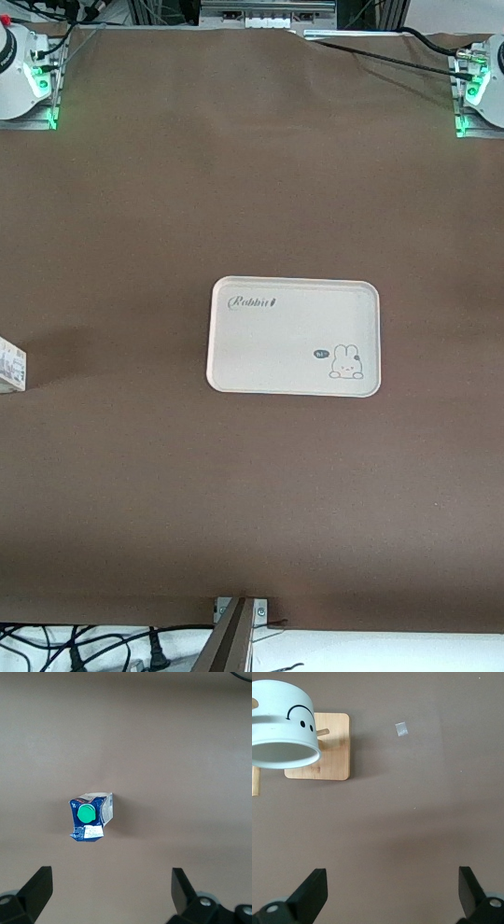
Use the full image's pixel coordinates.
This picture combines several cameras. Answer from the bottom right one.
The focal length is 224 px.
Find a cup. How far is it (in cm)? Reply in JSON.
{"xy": [277, 727], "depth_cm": 25.5}
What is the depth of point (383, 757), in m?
0.543
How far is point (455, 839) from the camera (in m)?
0.555
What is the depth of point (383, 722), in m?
0.535
